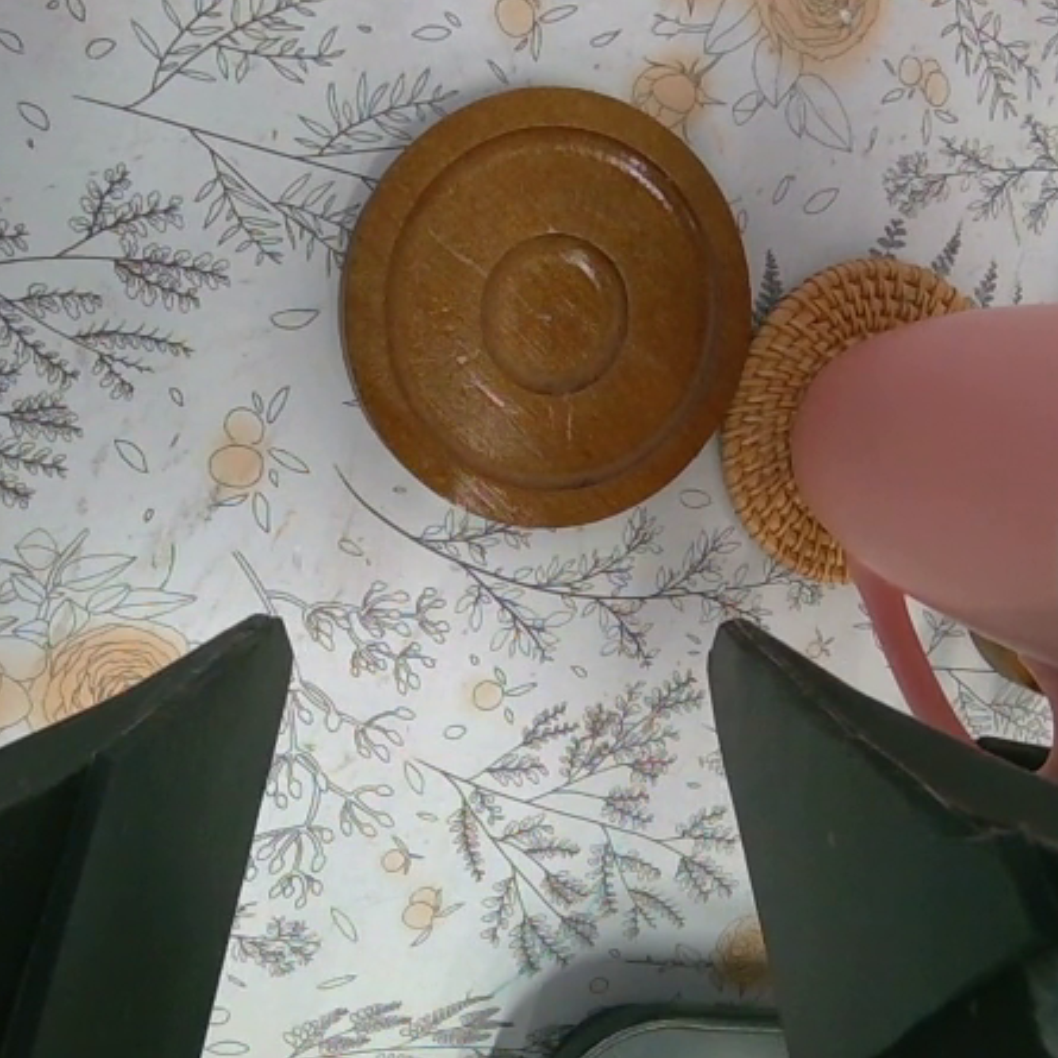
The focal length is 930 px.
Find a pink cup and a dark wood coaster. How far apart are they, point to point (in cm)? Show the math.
Pink cup: pixel (990, 505), depth: about 18.5 cm
Dark wood coaster: pixel (545, 305), depth: about 23.6 cm
Difference in the image plane: about 10.2 cm
Depth difference = 23.6 - 18.5 = 5.1 cm
Straight-line distance = sqrt(difference in the image plane^2 + depth difference^2) = sqrt(10.2^2 + 5.1^2) = 11.4 cm
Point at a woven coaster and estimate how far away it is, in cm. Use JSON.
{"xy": [769, 417], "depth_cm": 26.3}
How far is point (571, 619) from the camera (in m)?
0.26
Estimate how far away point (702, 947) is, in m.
0.30
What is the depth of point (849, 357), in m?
0.25
